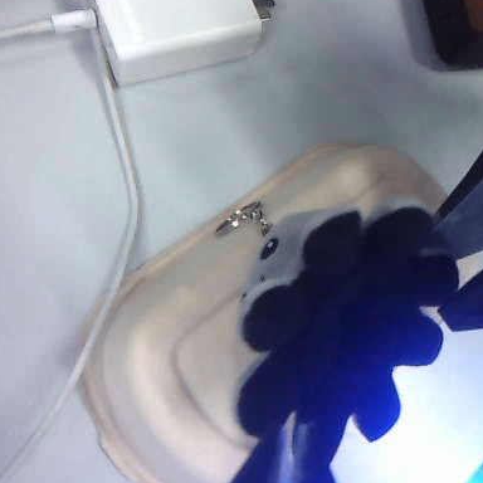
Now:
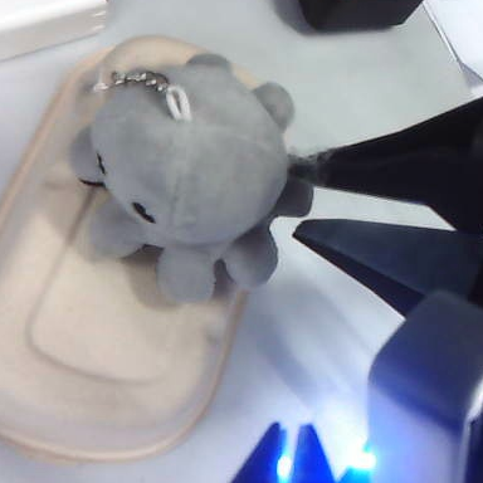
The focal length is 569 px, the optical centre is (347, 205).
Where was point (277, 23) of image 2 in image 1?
[409, 57]
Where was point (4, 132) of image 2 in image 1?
[159, 143]
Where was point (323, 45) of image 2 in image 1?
[452, 80]
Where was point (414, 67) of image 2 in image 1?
out of view
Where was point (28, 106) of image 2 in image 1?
[182, 120]
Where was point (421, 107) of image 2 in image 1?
out of view
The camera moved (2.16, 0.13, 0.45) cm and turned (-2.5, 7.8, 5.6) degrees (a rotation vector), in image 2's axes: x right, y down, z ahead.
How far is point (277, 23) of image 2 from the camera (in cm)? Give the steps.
Same point in image 1: (409, 57)
Lens distortion: small
Without the rotation = (409, 57) rotated by (2.5, -7.8, -5.6) degrees = (316, 29)
Shift in x = 316 − 277 = 39 px
Pixels from centre = 316 − 347 = -31 px
Depth = (focal length × move right − pixels from centre × move ahead) / shift = (569 × 2.16 − (-31) × 0.45) / 39 = (1229.04 − (-13.95)) / 39 = 1242.99 / 39 = 31.9 cm
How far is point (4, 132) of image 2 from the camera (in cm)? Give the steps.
Same point in image 1: (159, 143)
Lens distortion: small
Without the rotation = (159, 143) rotated by (2.5, -7.8, -5.6) degrees = (60, 137)
Shift in x = 60 − 4 = 56 px
Pixels from centre = 60 − 347 = -287 px
Depth = (focal length × move right − pixels from centre × move ahead) / shift = (569 × 2.16 − (-287) × 0.45) / 56 = (1229.04 − (-129.15)) / 56 = 1358.19 / 56 = 24.3 cm
